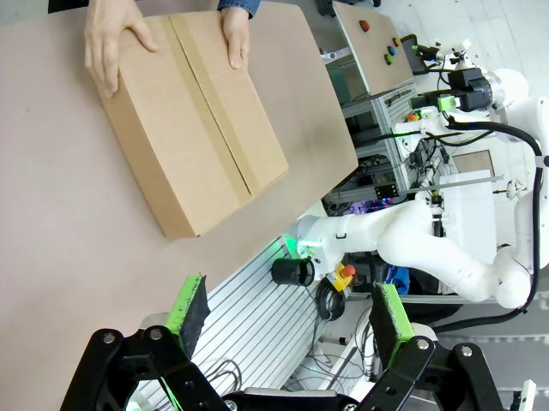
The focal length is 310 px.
Question: what's the real distance the spot at pixel column 235, row 36 to the spot at pixel column 244, row 63
[A] 10.1 cm [B] 5.6 cm
Answer: B

Question: Please report the distance between the lens and the spot at pixel column 346, row 383.
[A] 93.9 cm [B] 474.0 cm [C] 161.0 cm [D] 276.3 cm
Answer: A

Question: Tell me the distance from the viewpoint to the spot at pixel column 459, row 16.
[A] 213.8 cm [B] 565.0 cm [C] 347.6 cm [D] 131.5 cm
Answer: A

Question: Where along the depth axis is the spot at pixel column 461, row 98, counting from the camera?
[A] 85.2 cm [B] 48.6 cm [C] 149.3 cm [D] 27.7 cm
Answer: B

